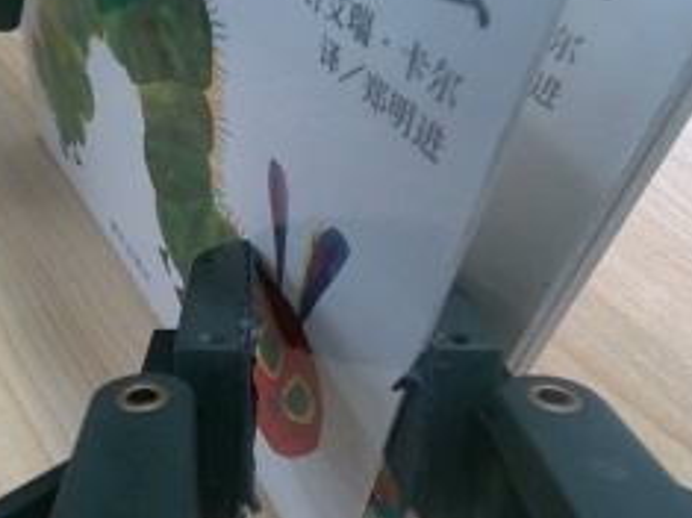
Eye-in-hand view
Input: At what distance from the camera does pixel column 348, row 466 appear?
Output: I'd estimate 91 mm.
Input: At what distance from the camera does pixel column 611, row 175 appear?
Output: I'd estimate 73 mm.
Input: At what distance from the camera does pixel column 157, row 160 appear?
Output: I'd estimate 121 mm.
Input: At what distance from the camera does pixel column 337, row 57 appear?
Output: I'd estimate 65 mm.
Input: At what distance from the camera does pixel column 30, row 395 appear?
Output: I'd estimate 147 mm.
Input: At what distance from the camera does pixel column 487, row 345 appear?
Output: I'd estimate 73 mm.
